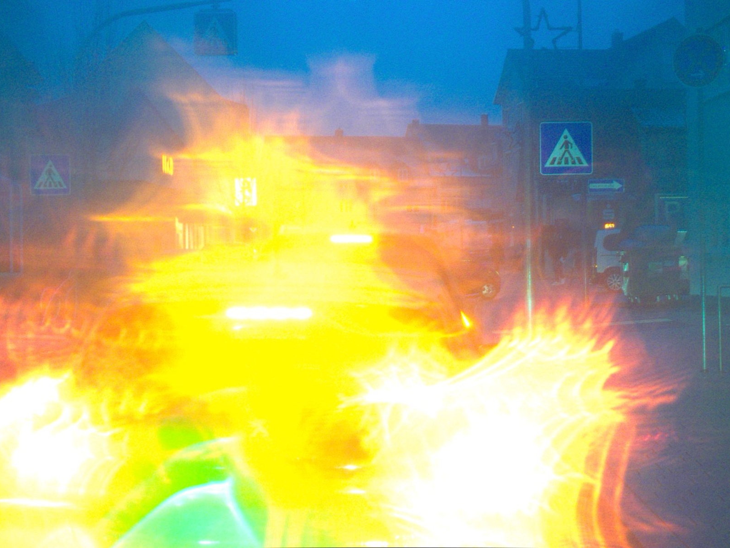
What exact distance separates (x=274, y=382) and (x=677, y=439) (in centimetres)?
771

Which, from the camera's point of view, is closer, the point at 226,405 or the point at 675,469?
the point at 226,405

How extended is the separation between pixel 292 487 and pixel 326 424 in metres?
0.21

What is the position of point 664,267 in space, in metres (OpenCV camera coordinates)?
(6.35, -0.13, 33.09)

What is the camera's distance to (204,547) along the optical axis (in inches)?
168

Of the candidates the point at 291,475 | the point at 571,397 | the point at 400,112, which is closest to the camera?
the point at 291,475

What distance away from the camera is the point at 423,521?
14.0 feet

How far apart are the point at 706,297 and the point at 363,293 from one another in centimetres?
2474

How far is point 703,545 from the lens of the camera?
7730 mm

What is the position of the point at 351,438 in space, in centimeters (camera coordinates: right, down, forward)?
(-4, 45, 430)

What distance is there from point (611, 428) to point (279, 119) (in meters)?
40.9

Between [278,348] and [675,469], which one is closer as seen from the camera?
[278,348]

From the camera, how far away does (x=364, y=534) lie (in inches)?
168

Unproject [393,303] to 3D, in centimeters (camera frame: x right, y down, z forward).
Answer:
(9, 9, 491)

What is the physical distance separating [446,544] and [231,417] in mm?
686

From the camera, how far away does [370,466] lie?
424cm

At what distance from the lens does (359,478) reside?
4235 millimetres

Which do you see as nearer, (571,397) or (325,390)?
(325,390)

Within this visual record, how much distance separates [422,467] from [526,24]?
1838 centimetres

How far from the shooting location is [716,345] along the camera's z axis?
20905 millimetres

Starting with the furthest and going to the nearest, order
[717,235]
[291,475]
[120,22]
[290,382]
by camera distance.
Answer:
1. [120,22]
2. [717,235]
3. [290,382]
4. [291,475]

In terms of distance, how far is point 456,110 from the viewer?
22.4 m

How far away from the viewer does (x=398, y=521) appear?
428 cm
